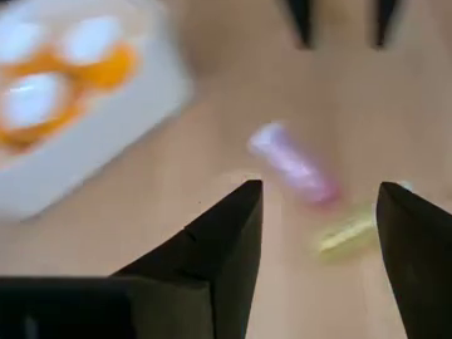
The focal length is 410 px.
Horizontally, the white cap near 93,38 is offset from the gripper to the left.
The white cap near 93,38 appears at a camera distance of 312 mm.
In the camera picture, the jaws need to travel toward the white cap near 93,38 by going up.
